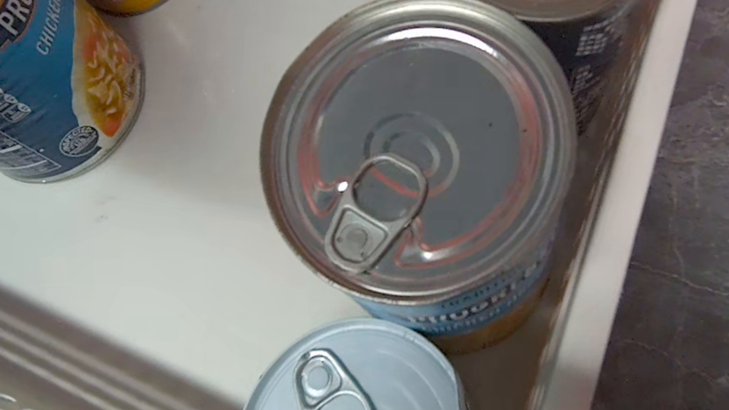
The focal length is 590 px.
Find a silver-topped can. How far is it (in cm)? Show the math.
Position in the image: (421, 116)
Edges: (355, 300), (497, 9)
Span in pixels = sqrt((497 - 355)^2 + (300 - 9)^2) = 324 px
Actual span ≈ 8.4 cm
Depth = focal length * actual span / span in pixels = 590 * 8.4 / 324 = 15.3 cm
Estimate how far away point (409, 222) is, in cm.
15.4
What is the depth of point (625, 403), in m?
0.232
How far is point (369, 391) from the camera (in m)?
0.183
